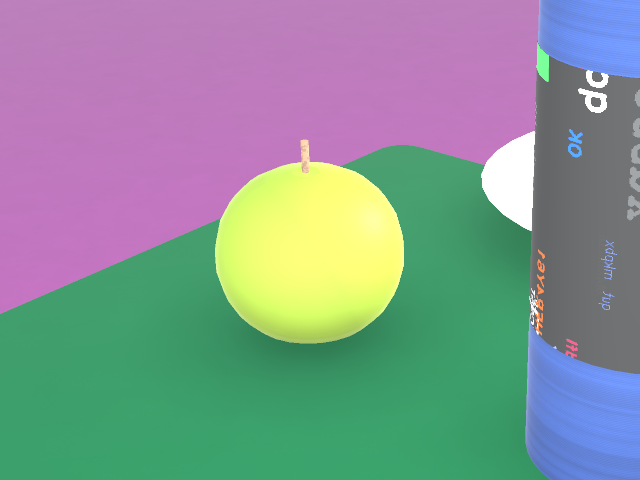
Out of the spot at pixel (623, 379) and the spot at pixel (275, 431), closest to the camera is the spot at pixel (623, 379).
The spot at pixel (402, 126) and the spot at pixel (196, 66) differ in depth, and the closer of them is the spot at pixel (402, 126).
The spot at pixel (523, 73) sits 3.00 m from the camera.
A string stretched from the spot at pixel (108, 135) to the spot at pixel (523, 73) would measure 0.96 m.
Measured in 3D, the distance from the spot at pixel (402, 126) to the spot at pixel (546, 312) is 2.39 m.
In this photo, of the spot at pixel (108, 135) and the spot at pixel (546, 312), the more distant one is the spot at pixel (108, 135).
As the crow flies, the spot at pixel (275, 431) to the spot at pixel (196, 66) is 2.83 m.
